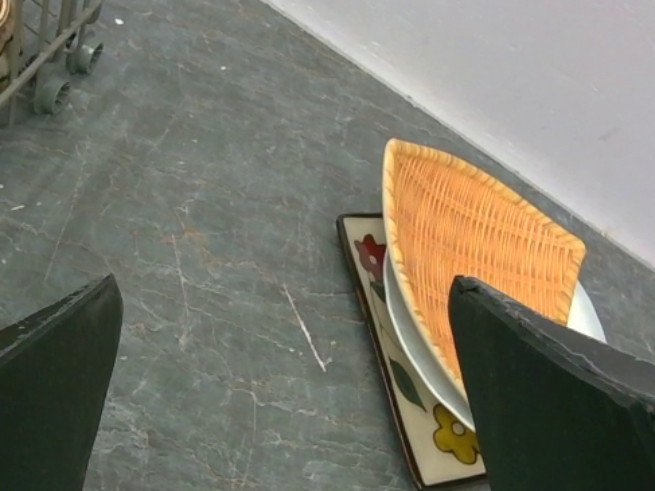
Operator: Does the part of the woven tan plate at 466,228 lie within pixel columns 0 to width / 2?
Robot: no
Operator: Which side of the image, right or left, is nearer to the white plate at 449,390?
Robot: right
